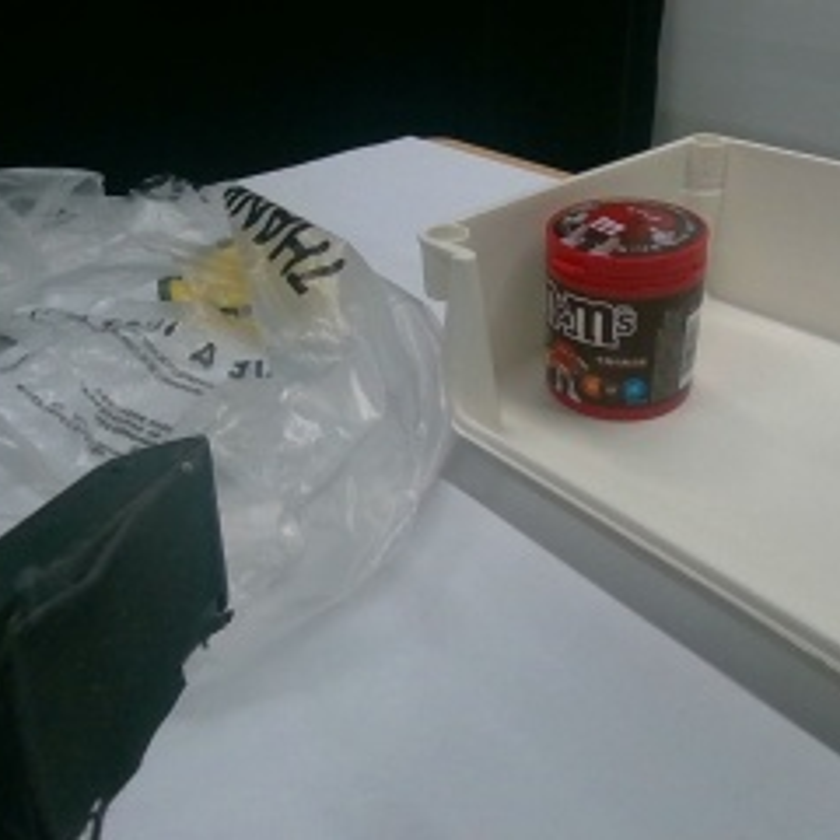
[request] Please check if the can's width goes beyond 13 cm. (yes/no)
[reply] no
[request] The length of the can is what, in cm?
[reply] I'd say 9.0 cm.
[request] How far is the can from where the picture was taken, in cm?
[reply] 28.8 cm, roughly.
